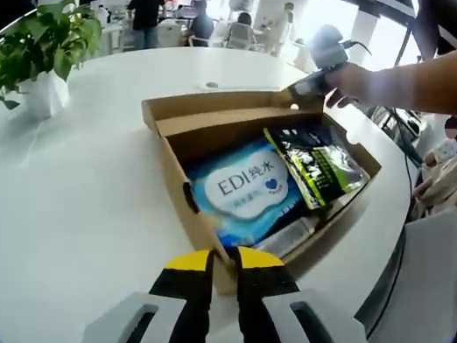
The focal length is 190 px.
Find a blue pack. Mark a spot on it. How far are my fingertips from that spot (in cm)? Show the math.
Where the fingertips would meet: pixel (221, 238), depth ≈ 12.4 cm
Blue pack: pixel (246, 188), depth ≈ 21.5 cm
Ahead = object depth − fingertip depth = 21.5 − 12.4 = 9.1 cm
Right of the fingertips ≈ 2.7 cm
Down from the fingertips ≈ -2.6 cm
Distance = √(ahead² + right² + down²) = √(9.1² + 2.7² + (-2.6)²) = 9.8 cm
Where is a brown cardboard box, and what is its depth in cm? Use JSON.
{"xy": [213, 131], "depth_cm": 20.8}
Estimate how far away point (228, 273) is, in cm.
10.9
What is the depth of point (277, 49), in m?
3.105
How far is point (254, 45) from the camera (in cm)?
270.9
